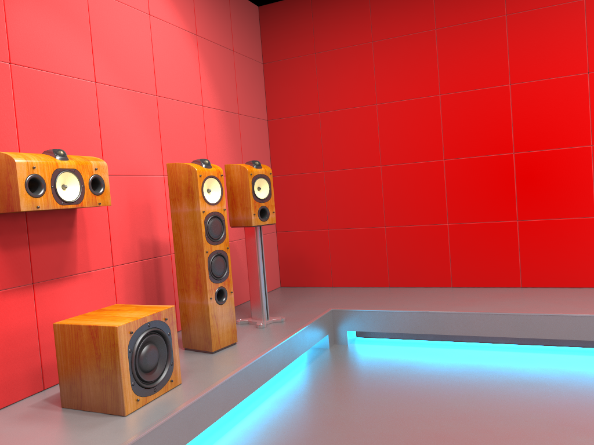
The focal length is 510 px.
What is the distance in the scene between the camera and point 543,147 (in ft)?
12.1

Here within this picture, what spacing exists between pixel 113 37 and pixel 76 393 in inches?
75.6

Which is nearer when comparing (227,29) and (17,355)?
(17,355)

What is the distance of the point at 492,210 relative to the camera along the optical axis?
3.87 metres

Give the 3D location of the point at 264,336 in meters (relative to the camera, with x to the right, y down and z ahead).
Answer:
(-0.19, 0.67, 3.03)

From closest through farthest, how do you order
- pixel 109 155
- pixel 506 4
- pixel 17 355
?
pixel 17 355
pixel 109 155
pixel 506 4

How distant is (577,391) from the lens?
99.0 inches

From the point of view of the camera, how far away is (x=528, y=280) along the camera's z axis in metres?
3.80

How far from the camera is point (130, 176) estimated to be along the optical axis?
2.97 metres

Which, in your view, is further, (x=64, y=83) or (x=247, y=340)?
(x=247, y=340)

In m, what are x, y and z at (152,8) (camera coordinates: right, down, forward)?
(-0.91, -1.34, 3.22)

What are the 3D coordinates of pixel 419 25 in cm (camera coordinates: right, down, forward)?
(94, -153, 398)

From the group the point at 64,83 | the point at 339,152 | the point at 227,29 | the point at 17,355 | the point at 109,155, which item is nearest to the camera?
the point at 17,355

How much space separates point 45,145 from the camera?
96.7 inches

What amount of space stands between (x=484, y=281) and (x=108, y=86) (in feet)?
9.71

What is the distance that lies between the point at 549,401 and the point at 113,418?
1955 millimetres

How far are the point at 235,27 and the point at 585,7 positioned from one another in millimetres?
2548

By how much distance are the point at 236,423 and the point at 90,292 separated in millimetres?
1002

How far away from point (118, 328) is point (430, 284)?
2.74m

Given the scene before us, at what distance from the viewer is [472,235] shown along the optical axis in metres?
3.94

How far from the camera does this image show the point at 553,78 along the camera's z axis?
11.9ft

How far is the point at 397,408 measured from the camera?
8.13 feet

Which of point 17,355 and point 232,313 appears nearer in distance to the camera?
point 17,355
